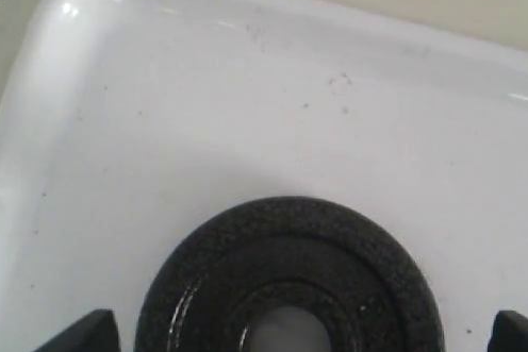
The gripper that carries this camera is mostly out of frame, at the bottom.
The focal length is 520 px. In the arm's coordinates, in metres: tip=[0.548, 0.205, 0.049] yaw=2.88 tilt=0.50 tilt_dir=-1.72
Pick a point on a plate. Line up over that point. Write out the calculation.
Plate: at (392, 324)
Where the gripper would land: (313, 330)
Offset right in the image ≈ 0.023 m
Offset up in the image ≈ 0.003 m
Image right, in the arm's axes = (cos(yaw), sin(yaw)) = (cos(2.88), sin(2.88)) = (-0.966, 0.259)
Image up, in the arm's axes = (-sin(yaw), cos(yaw)) = (-0.259, -0.966)
Move = offset right * image right + offset up * image up = 0.023 * (-0.966, 0.259) + 0.003 * (-0.259, -0.966) = (-0.023, 0.003) m
Goal = tip + move = (0.548, 0.205) + (-0.023, 0.003) = (0.525, 0.208) m
Length of the move = sqrt((-0.023)^2 + 0.003^2) = 0.023 m
Lined up to begin with (within 0.02 m)? 0.023 >= 0.02, so no
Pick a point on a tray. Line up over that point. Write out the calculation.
Tray: at (292, 113)
Where the gripper would land: (313, 330)
Offset right in the image ≈ -0.009 m
Offset up in the image ≈ 0.071 m
Image right, in the arm's axes = (cos(yaw), sin(yaw)) = (cos(2.88), sin(2.88)) = (-0.966, 0.259)
Image up, in the arm's axes = (-sin(yaw), cos(yaw)) = (-0.259, -0.966)
Move = offset right * image right + offset up * image up = -0.009 * (-0.966, 0.259) + 0.071 * (-0.259, -0.966) = (-0.010, -0.071) m
Goal = tip + move = (0.548, 0.205) + (-0.010, -0.071) = (0.538, 0.134) m
Length of the move = sqrt((-0.010)^2 + (-0.071)^2) = 0.072 m
Lined up to begin with (within 0.02 m)? 0.072 >= 0.02, so no
